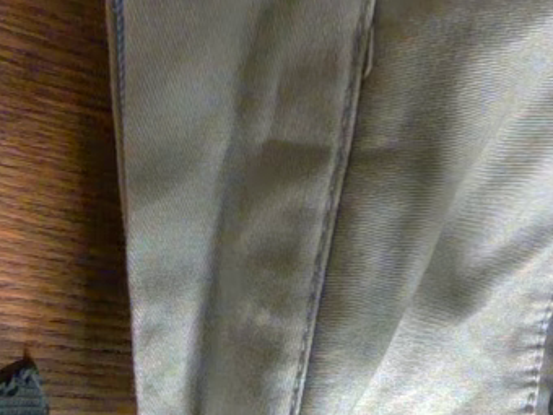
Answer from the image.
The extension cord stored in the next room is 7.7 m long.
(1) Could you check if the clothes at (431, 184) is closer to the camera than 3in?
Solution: Nope.
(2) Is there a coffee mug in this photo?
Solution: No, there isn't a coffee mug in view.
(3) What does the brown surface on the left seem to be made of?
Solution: Wood, or something with a wood-grain look
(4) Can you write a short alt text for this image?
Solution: Close-up of khaki-coloured fabric with stitched seams lying on a brown wood-grain surface.
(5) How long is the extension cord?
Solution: 7.7 m
